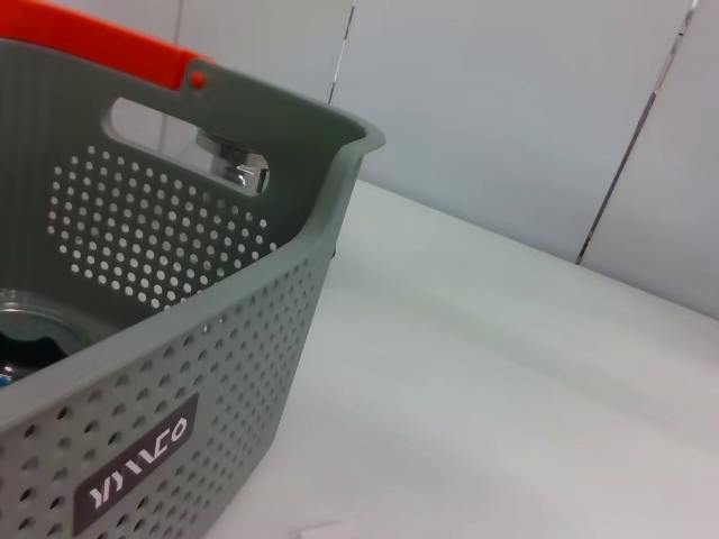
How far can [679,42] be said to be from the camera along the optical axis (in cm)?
75.4

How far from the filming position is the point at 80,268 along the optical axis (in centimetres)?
44.1

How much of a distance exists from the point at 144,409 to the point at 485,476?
271mm

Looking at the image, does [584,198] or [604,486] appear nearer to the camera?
[604,486]

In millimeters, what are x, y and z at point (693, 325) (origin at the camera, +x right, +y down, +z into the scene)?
(376, 56, 761)

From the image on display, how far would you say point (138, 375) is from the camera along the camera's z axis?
199mm

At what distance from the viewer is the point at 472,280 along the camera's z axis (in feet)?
2.311

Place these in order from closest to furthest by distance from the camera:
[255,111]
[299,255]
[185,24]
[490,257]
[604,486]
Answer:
[299,255], [255,111], [604,486], [185,24], [490,257]

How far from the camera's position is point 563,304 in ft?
2.335

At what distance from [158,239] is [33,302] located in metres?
0.105

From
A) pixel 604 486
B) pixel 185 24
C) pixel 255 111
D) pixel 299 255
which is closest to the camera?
pixel 299 255

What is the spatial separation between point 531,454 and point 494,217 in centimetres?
47.3

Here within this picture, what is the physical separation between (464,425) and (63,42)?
13.57 inches

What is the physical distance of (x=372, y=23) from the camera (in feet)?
2.880

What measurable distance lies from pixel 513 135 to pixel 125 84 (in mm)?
563

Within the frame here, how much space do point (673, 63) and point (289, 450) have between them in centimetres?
63.1

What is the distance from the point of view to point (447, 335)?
57.7 cm

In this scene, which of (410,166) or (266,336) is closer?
(266,336)

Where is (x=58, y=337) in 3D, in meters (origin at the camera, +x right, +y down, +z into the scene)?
(-0.157, 0.034, 0.370)

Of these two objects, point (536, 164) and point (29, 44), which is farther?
point (536, 164)

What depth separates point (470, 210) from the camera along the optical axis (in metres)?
0.894

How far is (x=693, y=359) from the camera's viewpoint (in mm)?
675

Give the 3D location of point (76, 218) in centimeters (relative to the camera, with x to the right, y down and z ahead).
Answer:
(-17.1, -3.5, 43.0)
